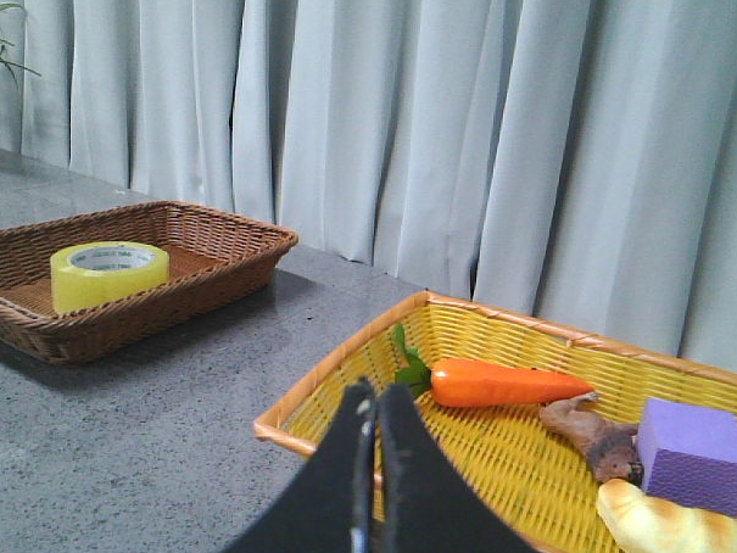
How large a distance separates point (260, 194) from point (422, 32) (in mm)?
358

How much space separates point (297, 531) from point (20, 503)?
394 millimetres

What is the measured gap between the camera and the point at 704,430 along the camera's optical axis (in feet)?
1.361

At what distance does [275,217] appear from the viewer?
3.052 feet

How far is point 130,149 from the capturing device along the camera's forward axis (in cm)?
109.9

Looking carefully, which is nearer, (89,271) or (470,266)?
(89,271)

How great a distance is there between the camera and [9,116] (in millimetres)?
1257

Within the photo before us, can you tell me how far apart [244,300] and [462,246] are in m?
0.272

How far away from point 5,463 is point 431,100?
54.9 centimetres

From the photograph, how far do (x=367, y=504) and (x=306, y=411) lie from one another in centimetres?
34.4

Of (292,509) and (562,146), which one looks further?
(562,146)

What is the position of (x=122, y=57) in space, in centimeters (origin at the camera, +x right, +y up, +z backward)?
(-43.0, 38.2, -104.8)

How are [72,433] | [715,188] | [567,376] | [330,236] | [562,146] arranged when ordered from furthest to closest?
[330,236] > [562,146] > [715,188] > [567,376] > [72,433]

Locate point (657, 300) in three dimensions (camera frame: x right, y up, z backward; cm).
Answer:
(31.0, -2.5, -64.2)

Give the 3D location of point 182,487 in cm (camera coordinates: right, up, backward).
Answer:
(-12.5, -14.2, -40.9)

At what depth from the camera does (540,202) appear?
68.4 cm

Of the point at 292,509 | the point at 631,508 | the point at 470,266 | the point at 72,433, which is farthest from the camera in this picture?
the point at 470,266

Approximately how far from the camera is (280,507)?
0.074 metres

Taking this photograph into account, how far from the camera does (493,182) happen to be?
2.282ft

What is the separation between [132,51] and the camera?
1053 mm

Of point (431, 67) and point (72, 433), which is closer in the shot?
point (72, 433)

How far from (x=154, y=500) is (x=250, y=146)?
1.984ft

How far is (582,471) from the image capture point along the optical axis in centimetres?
45.3
